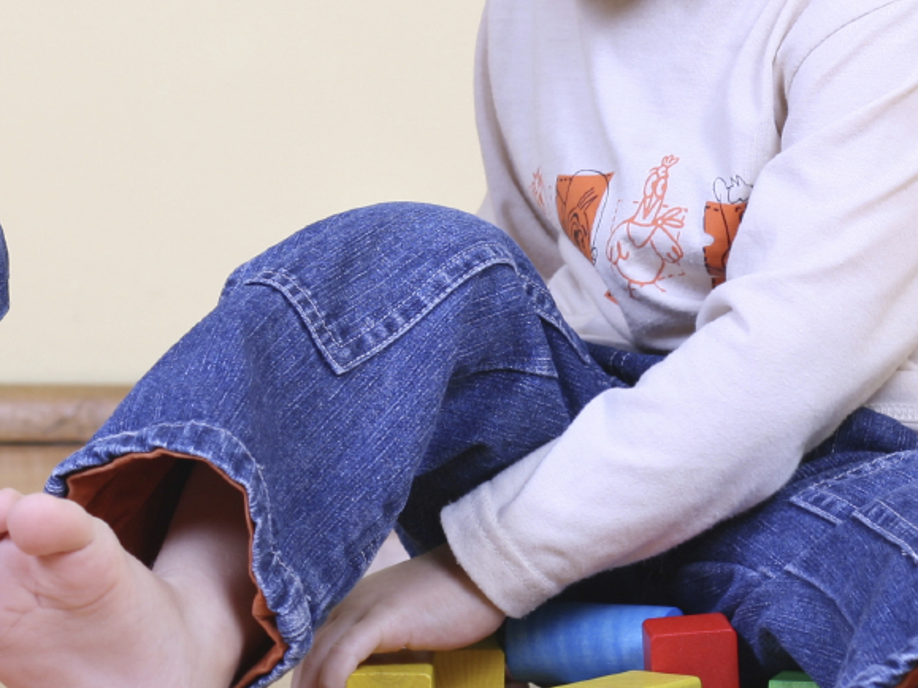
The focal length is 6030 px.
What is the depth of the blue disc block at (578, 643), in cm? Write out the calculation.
Edge pixels: (504, 643), (679, 616)
True span ≈ 4.9 cm
Span in pixels = √((679 - 504)² + (643 - 616)²) = 177 px
Depth = focal length × true span / span in pixels = 6030 × 4.9 / 177 = 166.9 cm
